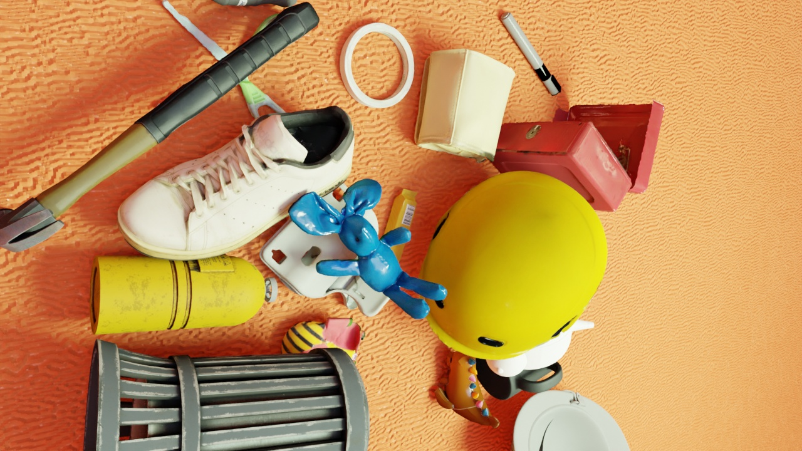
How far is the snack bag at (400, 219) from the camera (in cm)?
69.8
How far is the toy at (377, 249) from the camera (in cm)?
59.5
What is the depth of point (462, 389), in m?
0.722
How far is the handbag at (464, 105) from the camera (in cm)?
69.6
